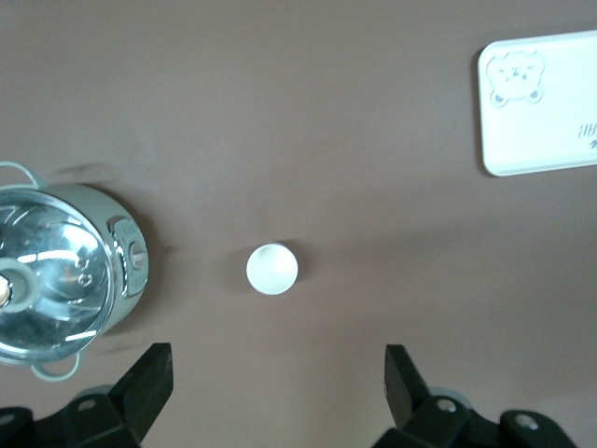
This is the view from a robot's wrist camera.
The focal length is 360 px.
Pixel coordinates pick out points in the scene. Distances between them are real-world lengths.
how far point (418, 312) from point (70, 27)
That's roughly 75.0 centimetres.
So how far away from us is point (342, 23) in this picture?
About 58.7 centimetres.
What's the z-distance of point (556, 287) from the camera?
About 66.4 centimetres from the camera.
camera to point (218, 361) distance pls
It's roughly 64.9 centimetres from the lens.
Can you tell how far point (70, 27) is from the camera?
About 56.6 centimetres from the camera.
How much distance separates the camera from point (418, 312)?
Estimated at 65.6 centimetres.
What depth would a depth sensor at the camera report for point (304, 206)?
Looks like 62.2 centimetres.
